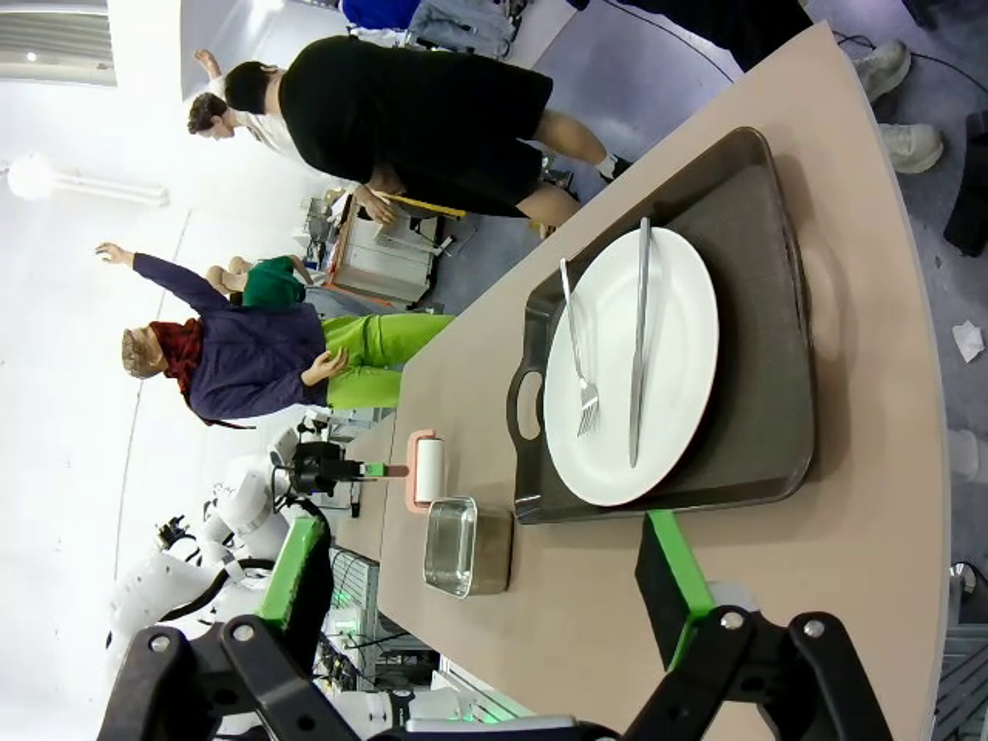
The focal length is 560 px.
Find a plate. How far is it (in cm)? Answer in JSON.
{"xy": [680, 371], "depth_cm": 43.6}
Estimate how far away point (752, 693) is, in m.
0.089
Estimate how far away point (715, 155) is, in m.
0.418
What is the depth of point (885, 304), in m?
0.286
